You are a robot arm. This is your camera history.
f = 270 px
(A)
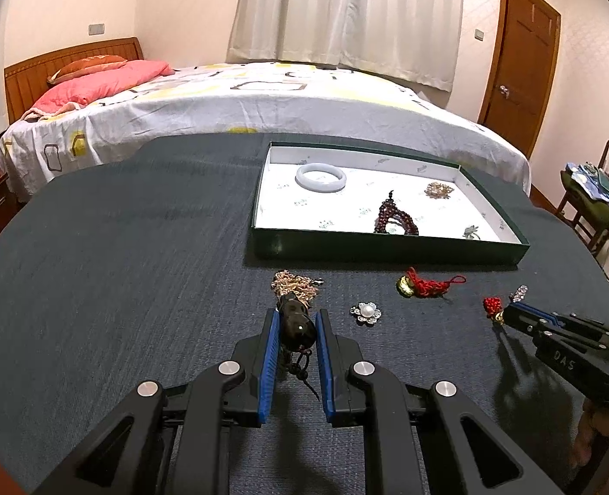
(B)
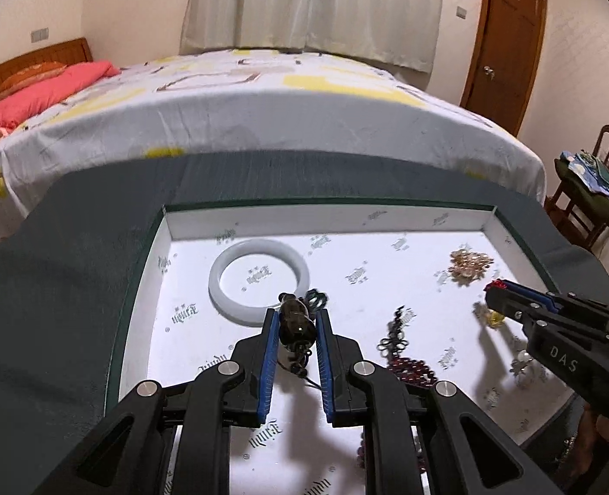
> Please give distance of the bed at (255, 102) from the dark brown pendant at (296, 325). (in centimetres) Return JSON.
{"result_cm": 35.9}
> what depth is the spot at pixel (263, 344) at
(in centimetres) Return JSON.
{"result_cm": 9.3}
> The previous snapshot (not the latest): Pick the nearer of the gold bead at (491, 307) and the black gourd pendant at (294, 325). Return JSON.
{"result": "black gourd pendant"}
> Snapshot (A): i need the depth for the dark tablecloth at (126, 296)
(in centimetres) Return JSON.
{"result_cm": 19.0}
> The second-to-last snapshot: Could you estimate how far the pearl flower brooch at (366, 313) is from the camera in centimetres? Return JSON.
{"result_cm": 19.8}
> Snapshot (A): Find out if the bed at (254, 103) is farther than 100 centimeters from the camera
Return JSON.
{"result": false}
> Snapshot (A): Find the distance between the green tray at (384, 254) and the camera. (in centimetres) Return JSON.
{"result_cm": 23.9}
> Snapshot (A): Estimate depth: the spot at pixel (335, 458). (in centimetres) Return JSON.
{"result_cm": 12.1}
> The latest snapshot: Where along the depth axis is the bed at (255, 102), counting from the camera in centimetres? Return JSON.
{"result_cm": 35.9}
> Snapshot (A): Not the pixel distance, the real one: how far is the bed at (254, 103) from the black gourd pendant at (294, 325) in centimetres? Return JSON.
{"result_cm": 58.4}
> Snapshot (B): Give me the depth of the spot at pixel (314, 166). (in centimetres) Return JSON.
{"result_cm": 34.2}
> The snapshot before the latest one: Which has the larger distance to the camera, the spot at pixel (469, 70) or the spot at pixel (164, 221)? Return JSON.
{"result": "spot at pixel (469, 70)"}
